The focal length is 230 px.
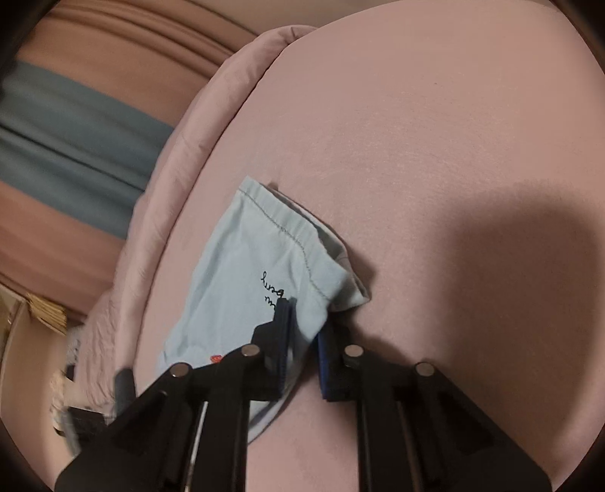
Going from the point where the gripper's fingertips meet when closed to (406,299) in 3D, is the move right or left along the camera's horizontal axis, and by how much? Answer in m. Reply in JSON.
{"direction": "right", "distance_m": 0.037}

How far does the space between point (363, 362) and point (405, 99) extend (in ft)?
0.45

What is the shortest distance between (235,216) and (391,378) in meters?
0.16

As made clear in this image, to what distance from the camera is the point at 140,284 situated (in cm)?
43.8

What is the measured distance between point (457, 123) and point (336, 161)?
74 millimetres

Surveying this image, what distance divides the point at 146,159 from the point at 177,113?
28.7 cm

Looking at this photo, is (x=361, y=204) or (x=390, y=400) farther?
(x=361, y=204)

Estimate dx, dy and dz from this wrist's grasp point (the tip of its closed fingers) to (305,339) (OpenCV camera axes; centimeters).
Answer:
(0.0, 0.3, -3.0)

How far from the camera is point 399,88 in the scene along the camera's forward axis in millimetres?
113

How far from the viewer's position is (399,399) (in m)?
0.06

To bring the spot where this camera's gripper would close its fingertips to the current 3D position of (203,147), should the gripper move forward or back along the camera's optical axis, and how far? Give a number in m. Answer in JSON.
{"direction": "forward", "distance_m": 0.259}

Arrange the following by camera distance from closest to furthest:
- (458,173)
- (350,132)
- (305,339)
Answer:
(458,173)
(305,339)
(350,132)

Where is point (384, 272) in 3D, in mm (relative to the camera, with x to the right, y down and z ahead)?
(32, 9, 89)

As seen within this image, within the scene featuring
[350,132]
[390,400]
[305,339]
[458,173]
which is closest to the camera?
[390,400]

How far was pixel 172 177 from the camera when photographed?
39.2 cm

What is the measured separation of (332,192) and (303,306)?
2.45 inches

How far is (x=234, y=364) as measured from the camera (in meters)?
0.07

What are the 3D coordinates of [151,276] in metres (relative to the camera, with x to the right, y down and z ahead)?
(-0.324, 0.054, 0.419)

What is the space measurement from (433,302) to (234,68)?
18.94 inches

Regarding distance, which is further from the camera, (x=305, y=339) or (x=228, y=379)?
(x=305, y=339)

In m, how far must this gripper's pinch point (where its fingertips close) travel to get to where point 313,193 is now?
0.07

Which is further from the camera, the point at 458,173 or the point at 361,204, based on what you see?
the point at 361,204

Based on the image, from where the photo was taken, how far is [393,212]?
0.309ft

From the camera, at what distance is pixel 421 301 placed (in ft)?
0.24

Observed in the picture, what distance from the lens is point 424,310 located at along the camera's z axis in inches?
2.86

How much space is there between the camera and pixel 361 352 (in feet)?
0.24

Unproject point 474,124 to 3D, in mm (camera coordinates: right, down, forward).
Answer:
(78, -58, 73)
